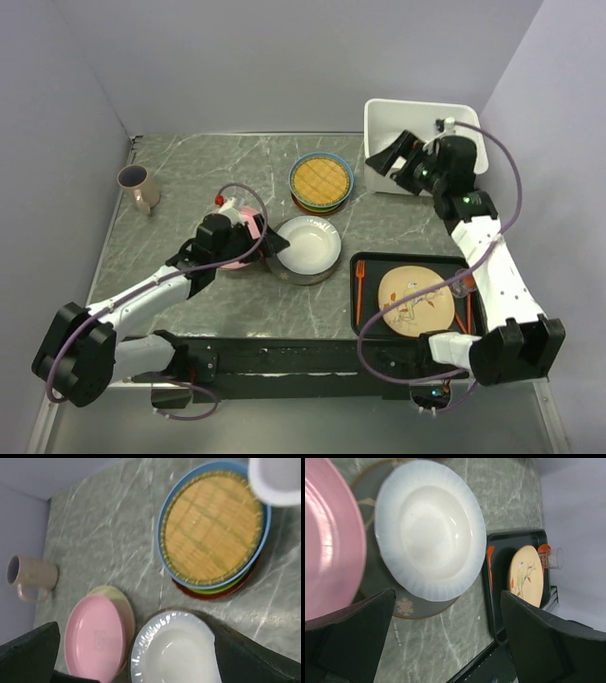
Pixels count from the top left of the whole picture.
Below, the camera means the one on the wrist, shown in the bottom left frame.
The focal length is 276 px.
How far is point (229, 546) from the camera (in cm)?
40.7
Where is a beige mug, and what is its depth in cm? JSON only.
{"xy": [30, 575], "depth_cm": 73.2}
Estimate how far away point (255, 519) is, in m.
0.38
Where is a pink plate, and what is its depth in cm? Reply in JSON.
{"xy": [96, 637], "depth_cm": 59.3}
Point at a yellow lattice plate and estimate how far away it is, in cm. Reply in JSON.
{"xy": [213, 523], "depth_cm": 43.3}
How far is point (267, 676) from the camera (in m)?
0.08
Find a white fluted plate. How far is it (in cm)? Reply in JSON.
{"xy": [176, 670], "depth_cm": 46.0}
